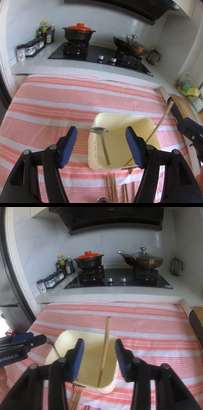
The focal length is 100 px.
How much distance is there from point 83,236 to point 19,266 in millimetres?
693

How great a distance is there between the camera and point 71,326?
0.441 meters

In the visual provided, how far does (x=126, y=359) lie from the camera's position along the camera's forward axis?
8.5 cm

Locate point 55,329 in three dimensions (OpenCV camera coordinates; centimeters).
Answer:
(-22.2, 9.7, 44.0)

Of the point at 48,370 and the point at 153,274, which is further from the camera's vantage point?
the point at 153,274

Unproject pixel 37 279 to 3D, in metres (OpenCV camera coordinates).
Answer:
(-0.531, -0.254, 0.689)

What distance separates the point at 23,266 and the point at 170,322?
38.56 inches

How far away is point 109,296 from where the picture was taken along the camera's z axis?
54.3cm

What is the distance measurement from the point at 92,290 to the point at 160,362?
1.647ft

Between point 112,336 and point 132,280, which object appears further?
point 132,280

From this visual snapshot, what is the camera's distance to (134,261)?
57.0 centimetres

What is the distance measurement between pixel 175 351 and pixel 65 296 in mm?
640

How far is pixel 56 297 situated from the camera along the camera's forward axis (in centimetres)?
61.8

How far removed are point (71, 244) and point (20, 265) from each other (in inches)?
24.54

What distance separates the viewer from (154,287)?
1.793 ft

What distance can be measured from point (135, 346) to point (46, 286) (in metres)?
0.777

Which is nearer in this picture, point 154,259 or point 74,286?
point 154,259

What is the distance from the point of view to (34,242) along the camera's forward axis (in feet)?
1.830

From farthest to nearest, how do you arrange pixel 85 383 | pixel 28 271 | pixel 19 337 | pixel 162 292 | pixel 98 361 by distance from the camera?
pixel 28 271 → pixel 162 292 → pixel 98 361 → pixel 85 383 → pixel 19 337

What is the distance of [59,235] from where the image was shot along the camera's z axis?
836 mm

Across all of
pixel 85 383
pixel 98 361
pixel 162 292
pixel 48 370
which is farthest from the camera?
pixel 162 292

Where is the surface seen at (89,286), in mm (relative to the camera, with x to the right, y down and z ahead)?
(-82, -143, 639)

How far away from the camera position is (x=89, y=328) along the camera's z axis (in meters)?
0.418
